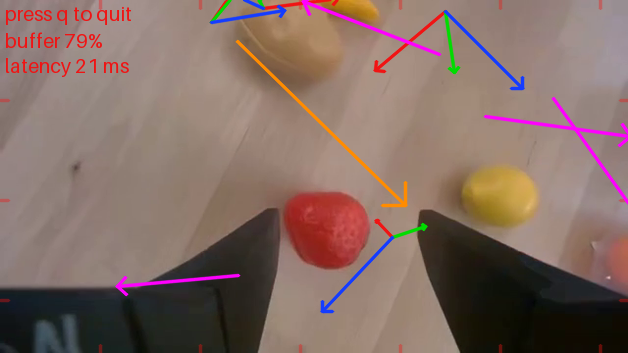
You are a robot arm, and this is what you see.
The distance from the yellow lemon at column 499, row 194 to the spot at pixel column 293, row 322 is 154 millimetres.
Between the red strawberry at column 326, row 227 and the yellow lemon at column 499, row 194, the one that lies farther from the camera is the yellow lemon.
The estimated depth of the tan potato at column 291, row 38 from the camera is 153 millimetres.
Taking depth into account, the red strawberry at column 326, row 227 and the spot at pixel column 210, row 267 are 99 millimetres apart.
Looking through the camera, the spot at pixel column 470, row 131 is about 238 millimetres away.
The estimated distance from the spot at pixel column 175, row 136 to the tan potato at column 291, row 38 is 80 millimetres.
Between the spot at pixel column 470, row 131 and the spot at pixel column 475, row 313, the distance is 196 millimetres.
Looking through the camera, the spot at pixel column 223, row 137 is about 178 millimetres away.
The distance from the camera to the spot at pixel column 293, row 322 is 197 millimetres.
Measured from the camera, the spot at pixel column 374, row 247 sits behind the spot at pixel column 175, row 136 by 45 millimetres.
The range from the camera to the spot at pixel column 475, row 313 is 71 millimetres.
